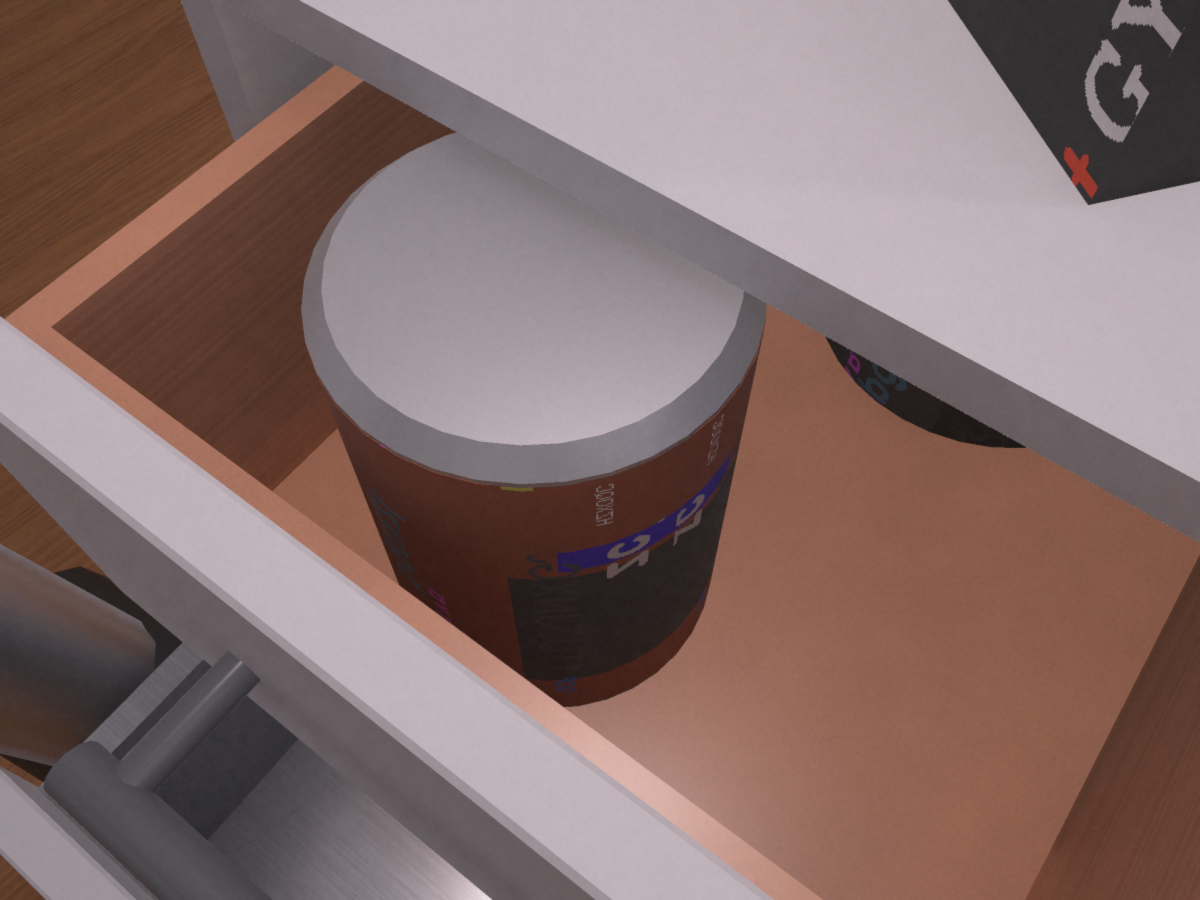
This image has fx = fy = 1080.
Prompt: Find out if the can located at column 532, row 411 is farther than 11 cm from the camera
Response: yes

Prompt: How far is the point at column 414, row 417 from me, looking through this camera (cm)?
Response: 15.4

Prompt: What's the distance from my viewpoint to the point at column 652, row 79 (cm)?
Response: 17.1

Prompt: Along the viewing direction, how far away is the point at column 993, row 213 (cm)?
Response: 15.6

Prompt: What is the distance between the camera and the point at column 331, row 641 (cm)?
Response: 13.5

